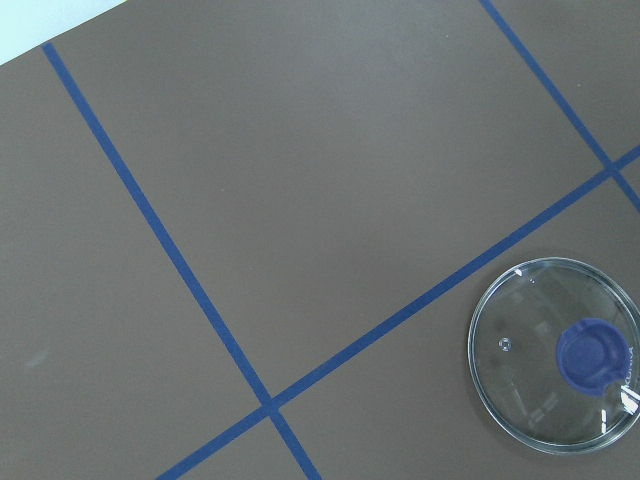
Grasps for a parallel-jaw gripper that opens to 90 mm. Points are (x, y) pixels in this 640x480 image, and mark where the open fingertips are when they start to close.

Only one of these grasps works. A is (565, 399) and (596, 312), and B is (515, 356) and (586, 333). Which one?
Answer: A

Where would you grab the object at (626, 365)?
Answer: [[575, 402], [597, 312]]

